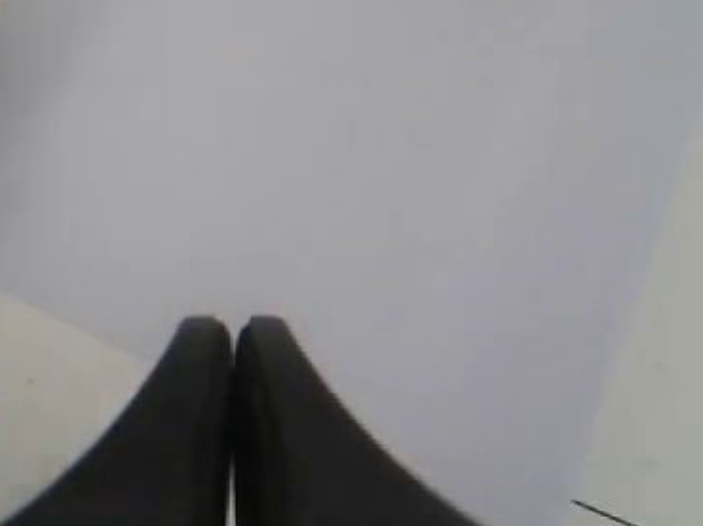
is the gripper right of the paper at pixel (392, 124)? no
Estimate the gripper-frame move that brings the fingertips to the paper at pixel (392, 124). 6.9 cm right, 3.5 cm down, 24.5 cm forward
